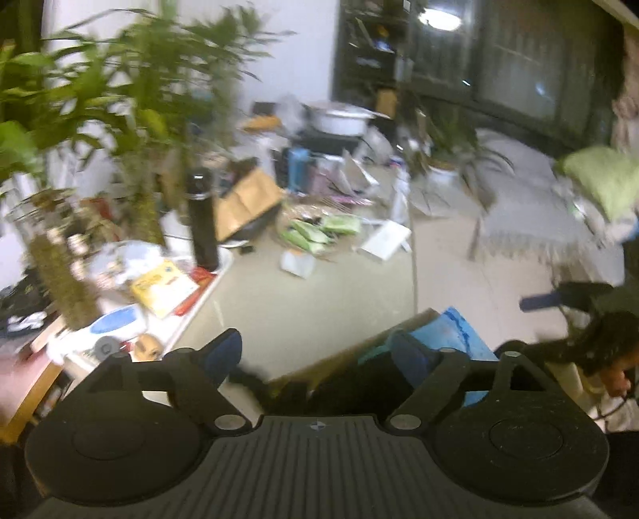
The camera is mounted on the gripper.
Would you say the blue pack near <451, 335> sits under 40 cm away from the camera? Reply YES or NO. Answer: YES.
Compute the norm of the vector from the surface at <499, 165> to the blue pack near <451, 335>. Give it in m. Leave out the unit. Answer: 1.873
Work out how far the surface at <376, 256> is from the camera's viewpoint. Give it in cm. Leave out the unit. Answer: 77.3
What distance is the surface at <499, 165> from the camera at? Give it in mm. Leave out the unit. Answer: 1656
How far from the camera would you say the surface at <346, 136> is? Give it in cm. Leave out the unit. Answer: 104.6
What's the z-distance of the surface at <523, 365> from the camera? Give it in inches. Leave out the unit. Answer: 3.0
